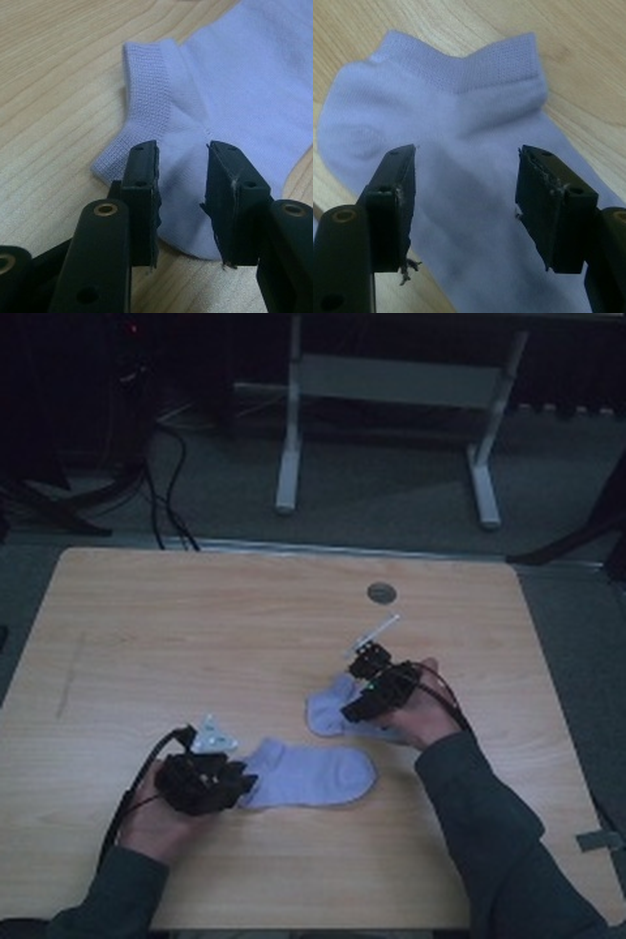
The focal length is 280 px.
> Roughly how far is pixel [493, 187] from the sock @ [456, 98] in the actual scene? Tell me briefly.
Roughly 4 centimeters in a straight line.
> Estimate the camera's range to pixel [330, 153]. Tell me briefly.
Estimated at 12 centimeters.
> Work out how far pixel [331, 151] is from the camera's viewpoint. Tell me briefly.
12 centimeters or so.
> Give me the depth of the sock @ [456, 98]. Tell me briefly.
13 centimeters from the camera.
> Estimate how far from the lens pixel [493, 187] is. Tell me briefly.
Estimated at 12 centimeters.
